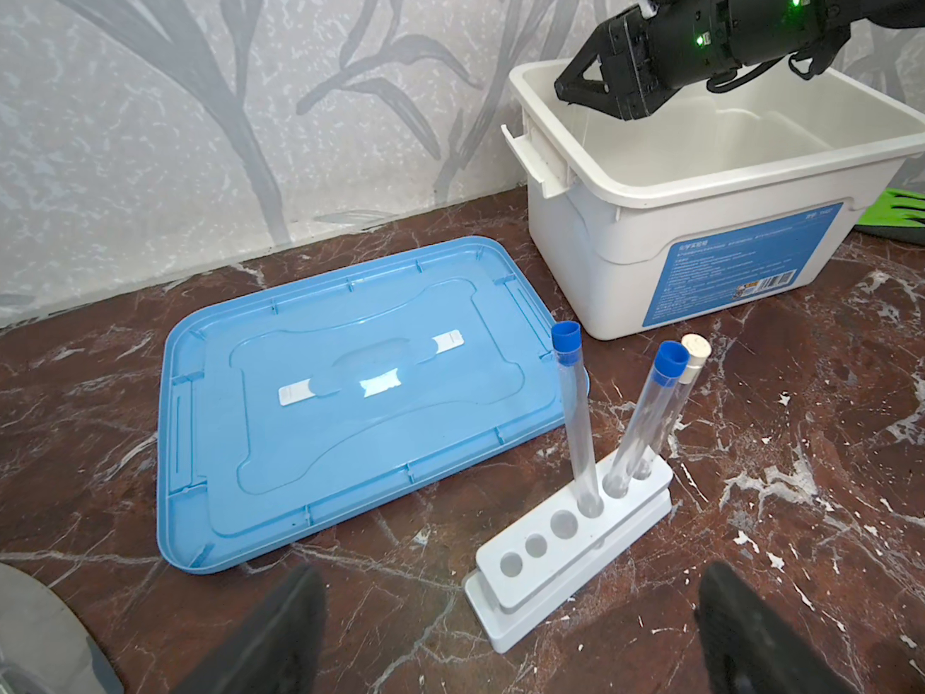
Going 9 inches along the direction the fingers point: short of the tube at x=568, y=330 still?
Answer: no
Should the hand be moved left or right to match up with the tube at x=568, y=330? Tell me briefly.
Answer: The answer is right.
How far do I shift left or right to line up with the white bin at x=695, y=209? Tell me briefly.
Answer: I'd say 6 inches to the right.
how much further forward from the jaw tips to the white cap
Tell me briefly.
Answer: Something like 6 inches.
Relative to the hand, does the white cap fall on the left or right? Tell me briefly.
Answer: Right, no doubt.
Would the white bin remain out ahead of the end effector after it moves 6 inches forward?
Answer: yes
